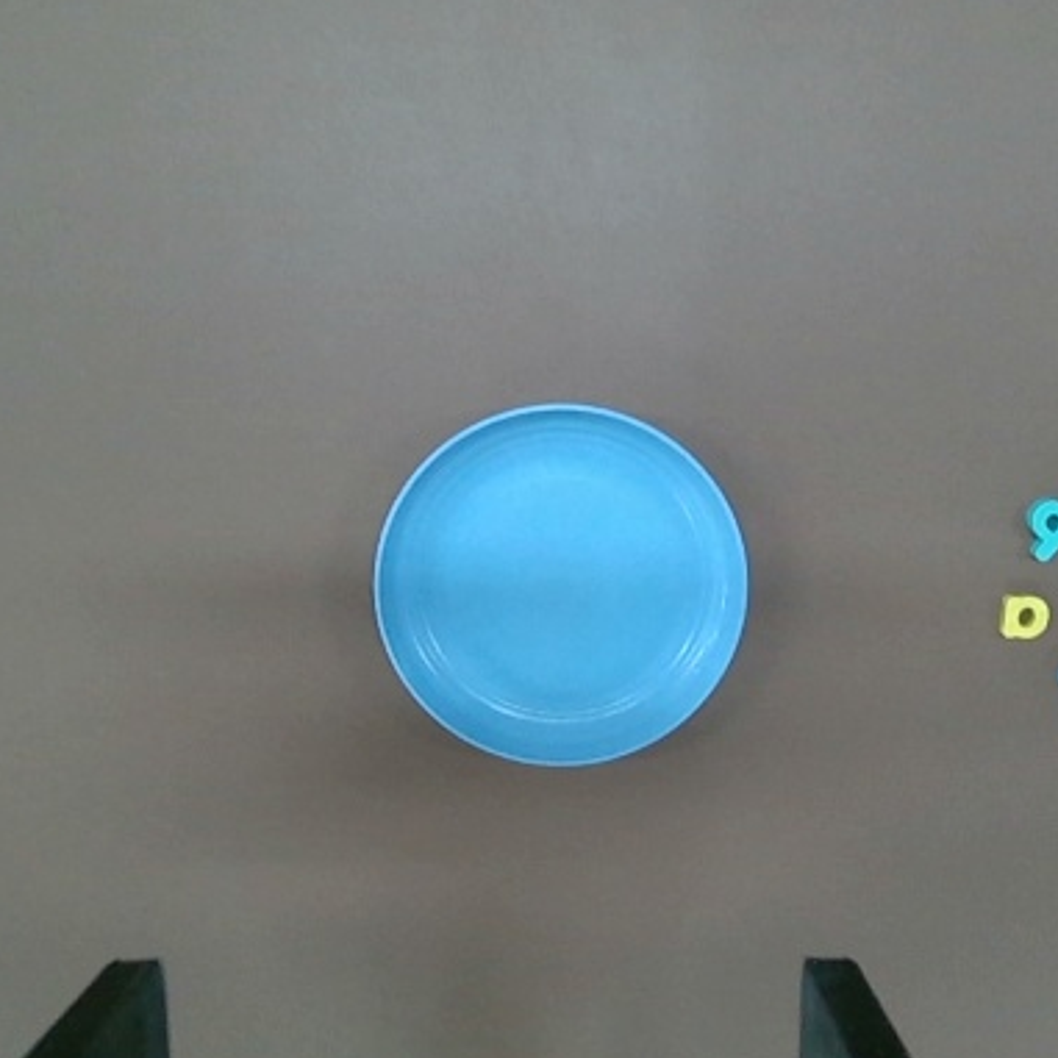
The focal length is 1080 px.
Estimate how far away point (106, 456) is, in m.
0.58
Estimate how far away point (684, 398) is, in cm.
57.6
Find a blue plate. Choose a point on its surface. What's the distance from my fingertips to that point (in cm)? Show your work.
Where the fingertips would meet: pixel (488, 982), depth ≈ 16.4 cm
Blue plate: pixel (562, 551), depth ≈ 58.7 cm
Forward = object depth - fingertip depth = 58.7 - 16.4 = 42.3 cm
Right of the fingertips ≈ 1.4 cm
Down from the fingertips ≈ -7.6 cm
Distance = √(forward² + right² + down²) = √(42.3² + 1.4² + (-7.6)²) = 43.0 cm
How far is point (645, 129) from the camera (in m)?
0.54
